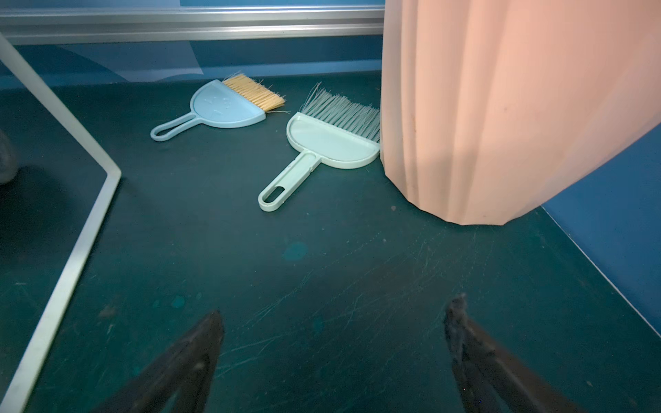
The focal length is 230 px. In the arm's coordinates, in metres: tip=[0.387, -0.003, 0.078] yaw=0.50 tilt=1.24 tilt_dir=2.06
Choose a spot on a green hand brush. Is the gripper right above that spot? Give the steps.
Green hand brush: pixel (332, 143)
Where the gripper would land: (327, 366)
Offset right in the picture ≈ 0.003 m
Offset up in the picture ≈ 0.195 m
Picture right, in the arm's axes = (cos(yaw), sin(yaw)) = (cos(0.50), sin(0.50)) = (0.878, 0.479)
Picture up, in the arm's axes = (-sin(yaw), cos(yaw)) = (-0.479, 0.878)
Move = offset right * picture right + offset up * picture up = 0.003 * (0.878, 0.479) + 0.195 * (-0.479, 0.878) = (-0.091, 0.173) m
New position = tip + move = (0.387, -0.003) + (-0.091, 0.173) = (0.296, 0.170) m
Distance to move = sqrt((-0.091)^2 + 0.173^2) = 0.195 m
Lined up (within 0.02 m)? 0.195 >= 0.02, so no
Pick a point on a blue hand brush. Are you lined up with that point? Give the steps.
Blue hand brush: pixel (226, 107)
Where the gripper would land: (327, 366)
Offset right in the picture ≈ -0.136 m
Offset up in the picture ≈ 0.259 m
Picture right, in the arm's axes = (cos(yaw), sin(yaw)) = (cos(0.50), sin(0.50)) = (0.878, 0.479)
Picture up, in the arm's axes = (-sin(yaw), cos(yaw)) = (-0.479, 0.878)
Move = offset right * picture right + offset up * picture up = -0.136 * (0.878, 0.479) + 0.259 * (-0.479, 0.878) = (-0.243, 0.162) m
New position = tip + move = (0.387, -0.003) + (-0.243, 0.162) = (0.144, 0.159) m
Distance to move = sqrt((-0.243)^2 + 0.162^2) = 0.292 m
Lined up (within 0.02 m)? 0.292 >= 0.02, so no
